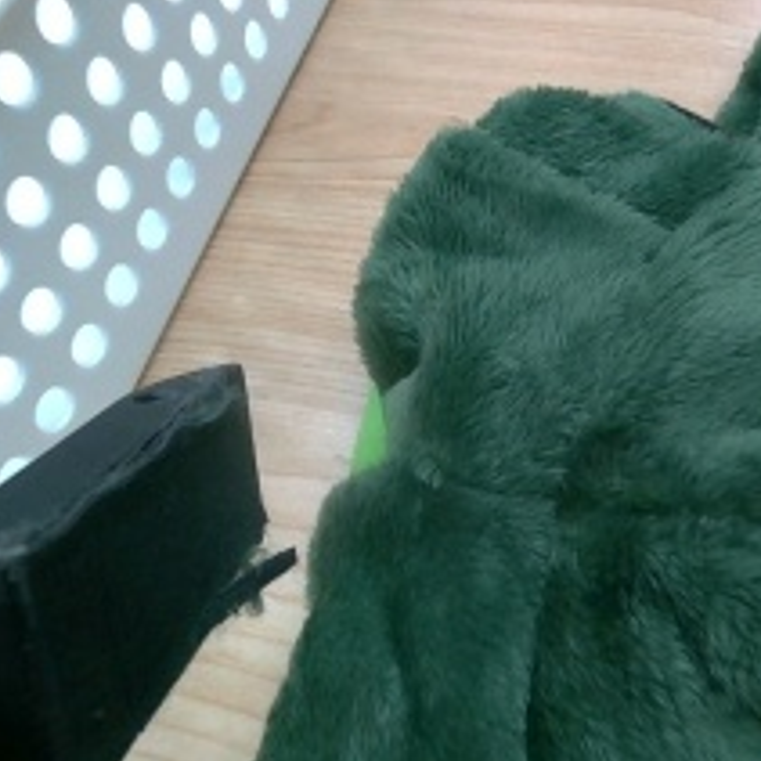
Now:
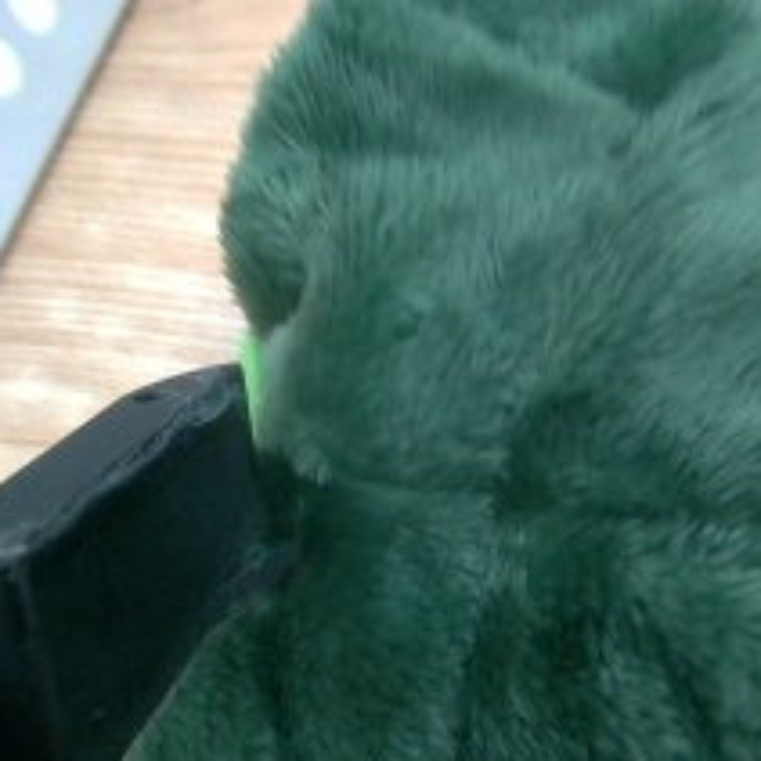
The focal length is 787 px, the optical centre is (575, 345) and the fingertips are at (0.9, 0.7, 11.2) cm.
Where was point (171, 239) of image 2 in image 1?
[298, 310]
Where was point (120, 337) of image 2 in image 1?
[259, 386]
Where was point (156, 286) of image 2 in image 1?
[287, 347]
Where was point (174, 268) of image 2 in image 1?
[301, 333]
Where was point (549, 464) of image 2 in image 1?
[594, 477]
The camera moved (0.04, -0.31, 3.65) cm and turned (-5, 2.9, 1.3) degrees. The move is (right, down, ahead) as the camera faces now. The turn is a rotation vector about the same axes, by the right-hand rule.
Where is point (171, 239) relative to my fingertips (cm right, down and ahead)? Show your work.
Same point in image 1: (298, 310)
Lens distortion: small
With the camera's turn undone = (298, 310) rotated by (5, -2.9, -1.3) degrees = (249, 246)
Disparity in x = 249 − 171 = 78 px
Pixels from centre = 249 − 575 = -326 px
Depth = (focal length × move right − pixels from centre × move ahead) / disparity = (787 × 0.04 − (-326) × 3.65) / 78 = (31.48 − (-1189.9)) / 78 = 1221.38 / 78 = 15.7 cm
Right of the camera = (x − centre x) × depth / focal length = (171 − 575) × 15.7 / 787 = -8.1 cm
Down from the camera = (y − centre y) × depth / focal length = (239 − 345) × 15.7 / 787 = -2.1 cm
From the fingertips = (right, down, depth) − fingertips = (-8.1, -2.1, 15.7) − (0.9, 0.7, 11.2) = (-9.0, -2.8, 4.5) cm
Would closing now pinch that exact spot? no
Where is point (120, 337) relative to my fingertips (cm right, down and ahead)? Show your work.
Same point in image 1: (259, 386)
Lens distortion: small
With the camera's turn undone = (259, 386) rotated by (5, -2.9, -1.3) degrees = (212, 325)
Disparity in x = 212 − 120 = 92 px
Pixels from centre = 212 − 575 = -363 px
Depth = (focal length × move right − pixels from centre × move ahead) / disparity = (787 × 0.04 − (-363) × 3.65) / 92 = (31.48 − (-1324.95)) / 92 = 1356.43 / 92 = 14.7 cm
Right of the camera = (x − centre x) × depth / focal length = (120 − 575) × 14.7 / 787 = -8.5 cm
Down from the camera = (y − centre y) × depth / focal length = (337 − 345) × 14.7 / 787 = -0.1 cm
From the fingertips = (right, down, depth) − fingertips = (-8.5, -0.1, 14.7) − (0.9, 0.7, 11.2) = (-9.4, -0.8, 3.5) cm
Would closing now pinch that exact spot? no
